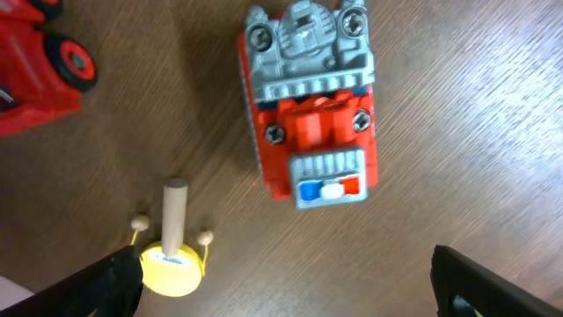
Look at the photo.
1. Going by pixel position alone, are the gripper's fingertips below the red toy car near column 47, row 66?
yes
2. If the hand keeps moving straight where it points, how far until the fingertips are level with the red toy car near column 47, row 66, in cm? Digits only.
8.1
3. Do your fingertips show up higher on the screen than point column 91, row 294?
yes
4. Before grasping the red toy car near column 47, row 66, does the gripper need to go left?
yes
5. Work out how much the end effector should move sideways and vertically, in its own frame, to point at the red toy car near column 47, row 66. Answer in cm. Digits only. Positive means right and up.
[-12.1, 5.3]
